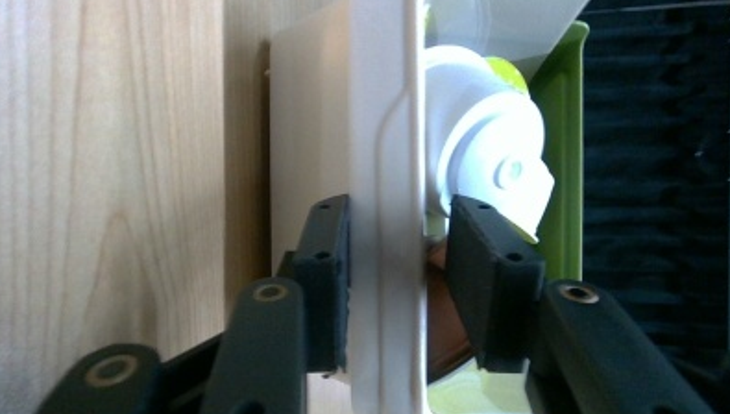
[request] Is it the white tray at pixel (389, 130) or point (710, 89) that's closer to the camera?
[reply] the white tray at pixel (389, 130)
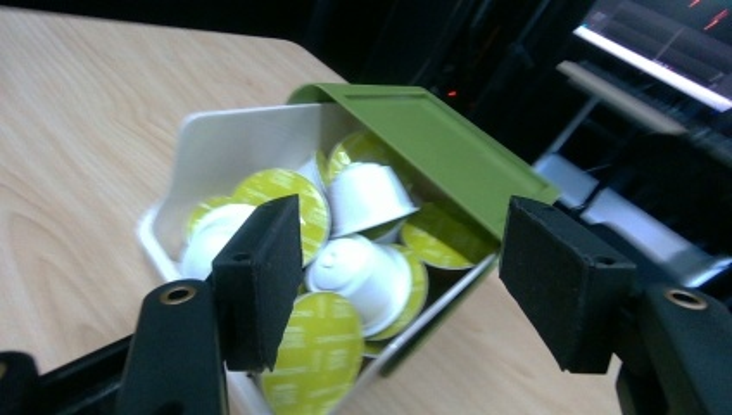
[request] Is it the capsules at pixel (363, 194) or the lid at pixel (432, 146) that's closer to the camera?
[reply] the capsules
